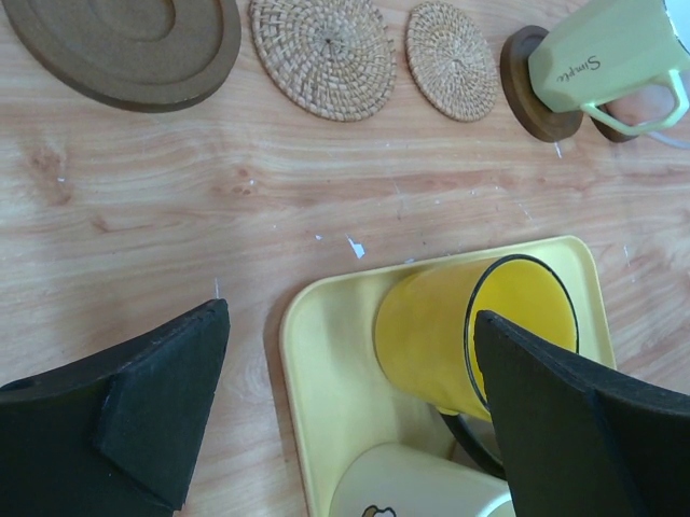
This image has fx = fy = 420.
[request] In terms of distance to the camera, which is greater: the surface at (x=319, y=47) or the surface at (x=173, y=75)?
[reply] the surface at (x=319, y=47)
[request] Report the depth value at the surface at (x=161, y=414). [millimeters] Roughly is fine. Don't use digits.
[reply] ninety-eight millimetres
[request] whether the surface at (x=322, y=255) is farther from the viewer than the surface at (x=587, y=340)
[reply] no
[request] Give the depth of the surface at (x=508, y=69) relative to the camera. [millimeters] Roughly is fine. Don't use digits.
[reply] three hundred sixty-four millimetres
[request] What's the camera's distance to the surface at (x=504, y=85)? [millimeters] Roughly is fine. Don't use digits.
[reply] three hundred sixty-nine millimetres
